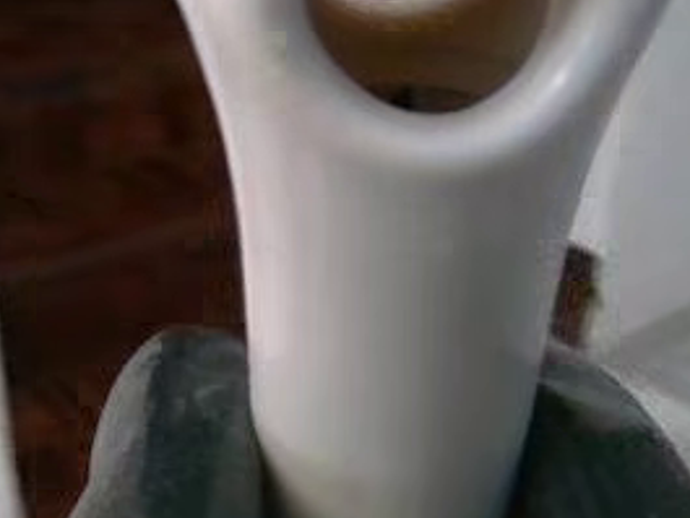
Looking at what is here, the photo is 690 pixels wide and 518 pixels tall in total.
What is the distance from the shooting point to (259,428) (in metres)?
0.08

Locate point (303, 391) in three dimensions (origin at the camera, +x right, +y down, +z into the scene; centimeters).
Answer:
(-0.3, 0.9, 7.1)

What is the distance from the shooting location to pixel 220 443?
0.07 m

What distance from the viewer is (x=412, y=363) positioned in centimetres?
6.7

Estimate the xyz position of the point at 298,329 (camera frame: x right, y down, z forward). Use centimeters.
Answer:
(-0.3, 0.5, 6.9)

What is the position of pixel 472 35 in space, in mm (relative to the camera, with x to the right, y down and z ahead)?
(8, -15, 72)

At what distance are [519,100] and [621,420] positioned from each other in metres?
0.03

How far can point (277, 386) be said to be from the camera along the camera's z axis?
0.239ft

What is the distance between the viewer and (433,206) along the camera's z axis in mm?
61

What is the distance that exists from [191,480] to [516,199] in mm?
28

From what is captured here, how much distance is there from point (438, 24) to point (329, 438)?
0.03 metres

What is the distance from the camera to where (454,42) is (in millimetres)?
73

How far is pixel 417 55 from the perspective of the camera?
0.238 ft

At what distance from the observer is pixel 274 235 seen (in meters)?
0.07

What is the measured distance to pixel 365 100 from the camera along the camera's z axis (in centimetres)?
6.1

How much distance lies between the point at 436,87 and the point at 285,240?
0.054 ft
